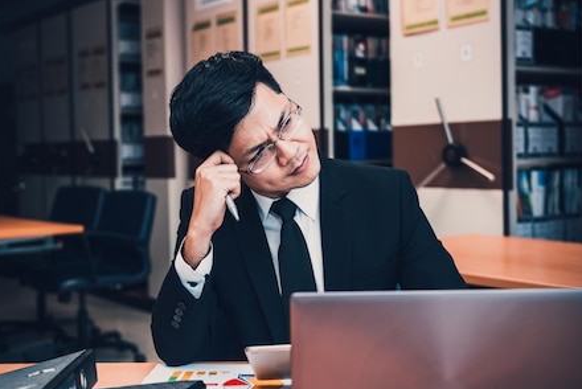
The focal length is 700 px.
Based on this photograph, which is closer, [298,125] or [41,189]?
[298,125]

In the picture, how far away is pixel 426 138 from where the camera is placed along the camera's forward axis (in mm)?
3489

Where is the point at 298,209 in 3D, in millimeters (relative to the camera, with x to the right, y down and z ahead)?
(16, 35, 1617)

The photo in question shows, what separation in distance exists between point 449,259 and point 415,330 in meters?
0.88

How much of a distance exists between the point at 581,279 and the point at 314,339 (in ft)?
4.98

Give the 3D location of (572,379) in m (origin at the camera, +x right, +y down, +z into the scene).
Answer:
(0.34, 0.22, 0.87)

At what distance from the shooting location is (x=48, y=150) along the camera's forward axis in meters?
6.79

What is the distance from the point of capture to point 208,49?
4.75 m

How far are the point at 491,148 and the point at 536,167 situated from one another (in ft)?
1.91

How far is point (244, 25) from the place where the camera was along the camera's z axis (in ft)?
14.5

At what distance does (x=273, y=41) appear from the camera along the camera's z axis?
166 inches

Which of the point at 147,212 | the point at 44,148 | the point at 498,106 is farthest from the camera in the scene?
the point at 44,148

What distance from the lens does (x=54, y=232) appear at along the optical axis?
12.3 ft

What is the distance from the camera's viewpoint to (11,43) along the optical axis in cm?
967

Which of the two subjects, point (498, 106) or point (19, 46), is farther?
point (19, 46)

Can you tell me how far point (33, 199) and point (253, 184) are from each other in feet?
20.0

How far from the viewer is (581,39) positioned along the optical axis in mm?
3629

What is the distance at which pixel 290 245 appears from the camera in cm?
152

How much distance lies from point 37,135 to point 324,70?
4.12 meters

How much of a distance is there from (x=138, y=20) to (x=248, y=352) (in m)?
5.23

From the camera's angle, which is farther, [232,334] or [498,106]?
[498,106]

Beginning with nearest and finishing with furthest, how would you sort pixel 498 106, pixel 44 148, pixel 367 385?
pixel 367 385, pixel 498 106, pixel 44 148

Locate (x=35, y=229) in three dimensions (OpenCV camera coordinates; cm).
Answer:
(-139, 19, 377)
